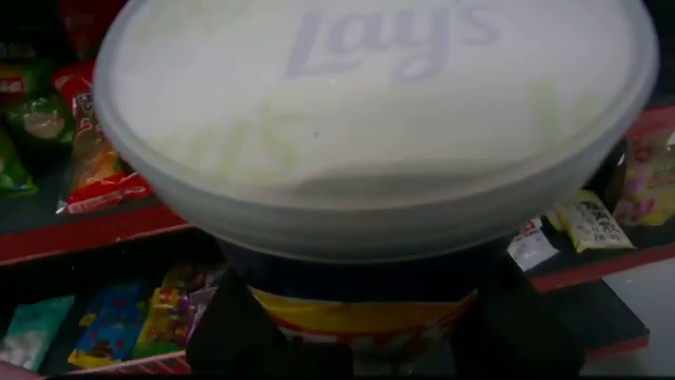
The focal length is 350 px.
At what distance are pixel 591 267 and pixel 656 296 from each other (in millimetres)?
780

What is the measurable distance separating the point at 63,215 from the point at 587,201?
1144 millimetres

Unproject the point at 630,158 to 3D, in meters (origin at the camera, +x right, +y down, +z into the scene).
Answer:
(0.686, -0.082, 0.800)

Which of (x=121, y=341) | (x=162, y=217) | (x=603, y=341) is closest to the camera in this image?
(x=162, y=217)

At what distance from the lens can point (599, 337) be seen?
1.082m

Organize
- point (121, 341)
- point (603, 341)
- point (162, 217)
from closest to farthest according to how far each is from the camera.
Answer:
1. point (162, 217)
2. point (121, 341)
3. point (603, 341)

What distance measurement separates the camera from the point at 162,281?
886 mm

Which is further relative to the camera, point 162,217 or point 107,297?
point 107,297

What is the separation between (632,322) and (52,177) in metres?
1.586

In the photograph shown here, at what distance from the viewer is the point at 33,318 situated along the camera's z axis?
82.3 centimetres

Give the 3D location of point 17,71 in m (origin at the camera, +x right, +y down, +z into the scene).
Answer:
(-0.526, -0.202, 0.565)

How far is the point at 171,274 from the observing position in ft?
2.922

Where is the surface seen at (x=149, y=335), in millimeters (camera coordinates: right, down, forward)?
(-416, 313, 759)

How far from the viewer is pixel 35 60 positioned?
57.3cm

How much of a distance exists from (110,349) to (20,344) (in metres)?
0.225

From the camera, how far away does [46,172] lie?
1.902ft

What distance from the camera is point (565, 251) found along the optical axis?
825 mm

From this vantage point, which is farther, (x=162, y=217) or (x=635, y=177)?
(x=635, y=177)

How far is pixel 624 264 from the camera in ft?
2.652

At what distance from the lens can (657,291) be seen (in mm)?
1275

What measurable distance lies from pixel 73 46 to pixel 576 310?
1.516m

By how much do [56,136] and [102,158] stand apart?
0.647 feet
